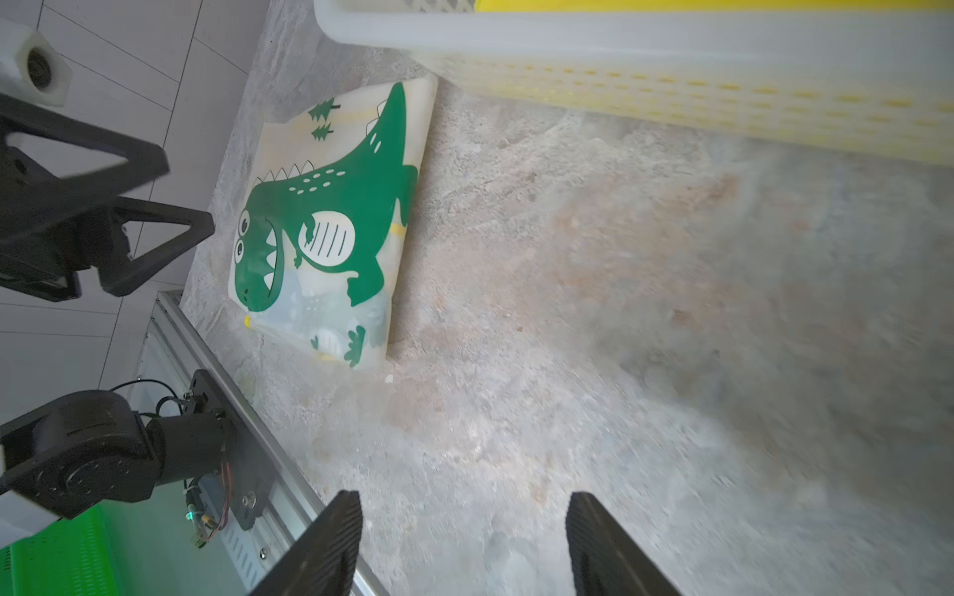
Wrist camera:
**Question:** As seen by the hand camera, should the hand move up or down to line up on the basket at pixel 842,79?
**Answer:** Up.

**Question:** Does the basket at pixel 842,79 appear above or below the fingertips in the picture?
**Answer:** Above.

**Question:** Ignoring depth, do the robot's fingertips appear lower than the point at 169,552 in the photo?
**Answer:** No.

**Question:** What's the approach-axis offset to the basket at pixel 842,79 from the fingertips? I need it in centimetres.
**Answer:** 3.2 centimeters.

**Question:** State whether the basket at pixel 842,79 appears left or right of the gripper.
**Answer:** Right.

